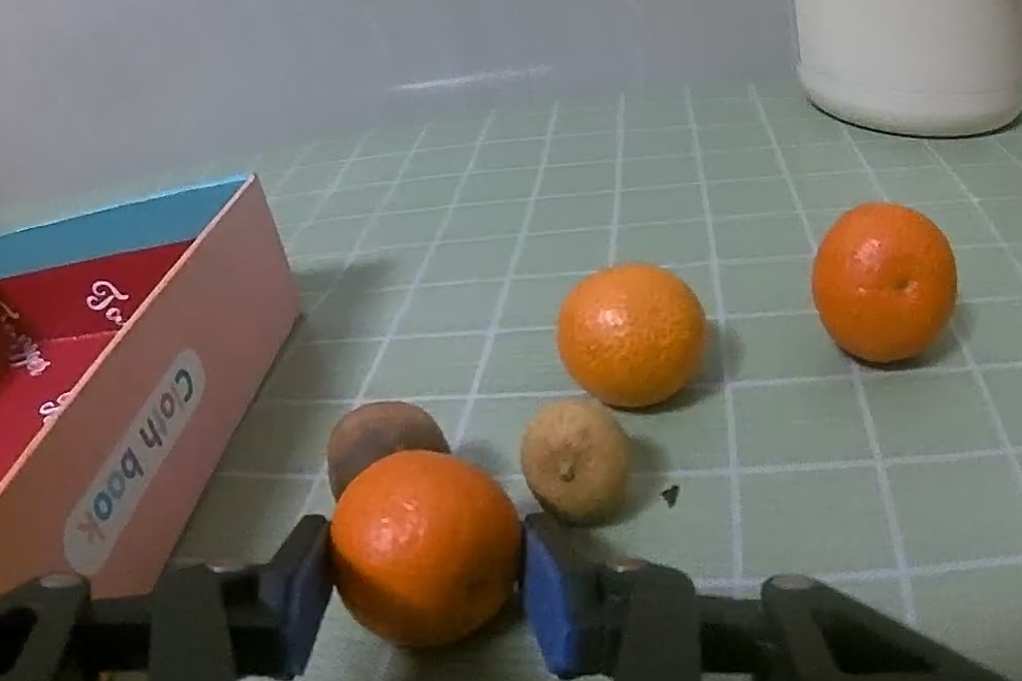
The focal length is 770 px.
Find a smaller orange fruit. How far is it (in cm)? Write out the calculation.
Position in the image: (631, 332)
Edge pixels: (556, 335), (705, 335)
Size in pixels = 705 - 556 = 149 px
Actual size ≈ 3.9 cm
Distance from the camera = focal length × actual size / size in pixels = 770 × 3.9 / 149 = 20.2 cm
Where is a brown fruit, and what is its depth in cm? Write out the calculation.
Position in the image: (373, 430)
Edge pixels: (327, 460), (433, 417)
Size in pixels = √((433 - 327)² + (460 - 417)²) = 114 px
Actual size ≈ 2.7 cm
Distance from the camera = focal length × actual size / size in pixels = 770 × 2.7 / 114 = 18.2 cm
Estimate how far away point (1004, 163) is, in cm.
25.4
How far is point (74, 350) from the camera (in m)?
0.314
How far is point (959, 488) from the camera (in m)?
0.145
